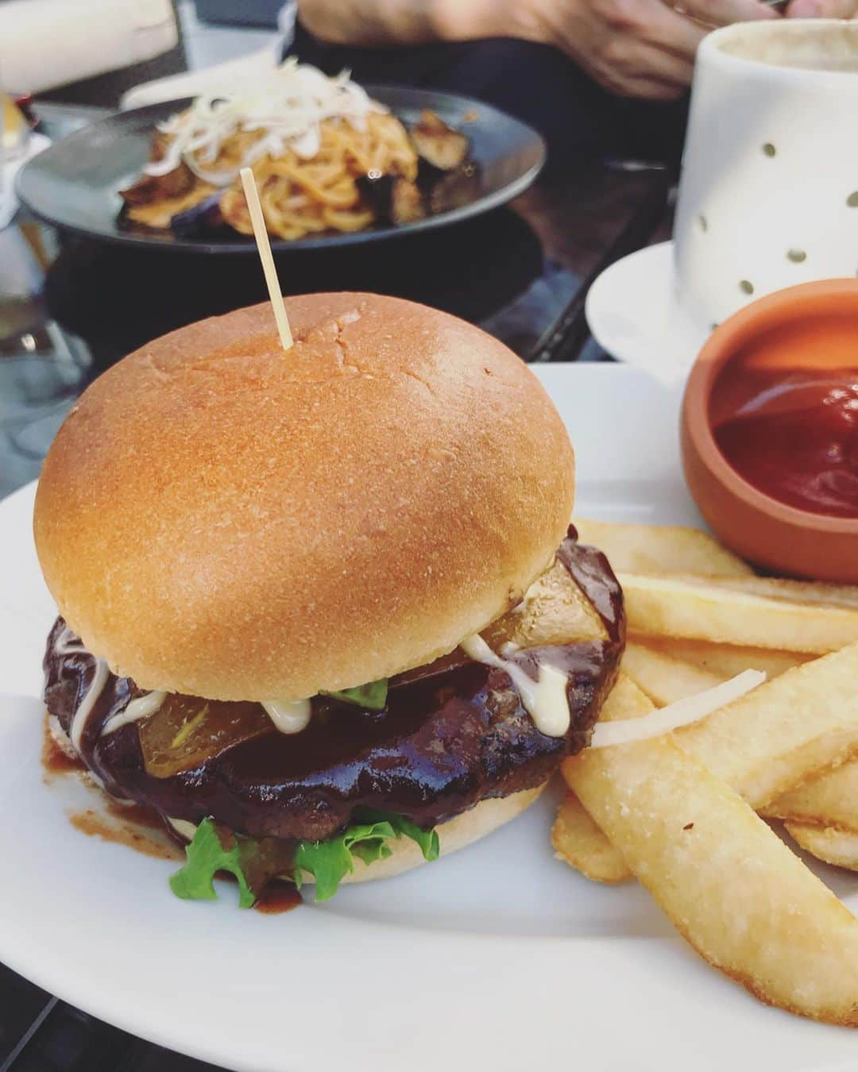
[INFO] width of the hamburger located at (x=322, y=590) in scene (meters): 0.111
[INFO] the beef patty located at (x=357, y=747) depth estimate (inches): 10.2
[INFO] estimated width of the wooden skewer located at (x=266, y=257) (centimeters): 0.3
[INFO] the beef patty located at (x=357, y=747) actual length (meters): 0.109
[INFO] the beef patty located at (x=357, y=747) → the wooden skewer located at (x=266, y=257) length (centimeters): 10.4
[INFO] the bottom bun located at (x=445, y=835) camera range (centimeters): 27.7
